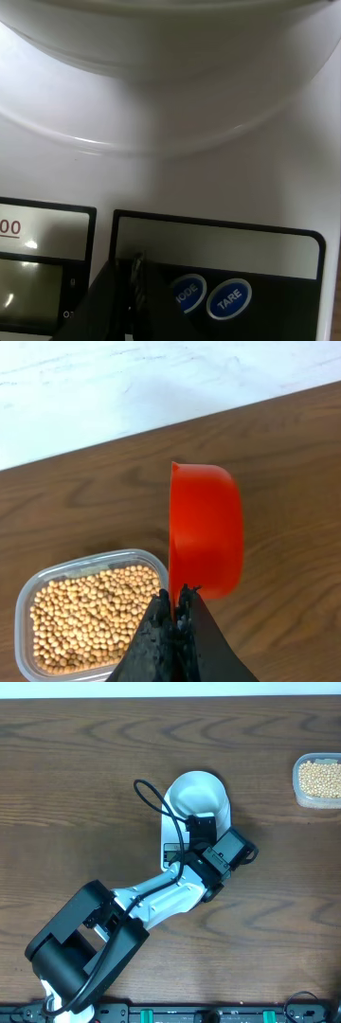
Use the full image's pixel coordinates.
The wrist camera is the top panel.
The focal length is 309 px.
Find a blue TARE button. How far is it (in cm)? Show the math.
Location: (228, 299)
Opposite edges: (211, 317), (247, 281)
Apparent span = √((247 - 211)² + (317 - 281)²) = 51 px
Actual span ≈ 1.6 cm
Distance = focal length · actual span / apparent span = 309 · 1.6 / 51 = 9.7 cm
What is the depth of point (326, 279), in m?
0.097
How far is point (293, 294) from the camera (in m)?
0.097
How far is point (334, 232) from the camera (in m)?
0.098
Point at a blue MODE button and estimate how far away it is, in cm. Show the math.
Location: (186, 293)
Opposite edges: (183, 275), (198, 305)
Apparent span = √((198 - 183)² + (305 - 275)²) = 34 px
Actual span ≈ 1.0 cm
Distance = focal length · actual span / apparent span = 309 · 1.0 / 34 = 9.1 cm
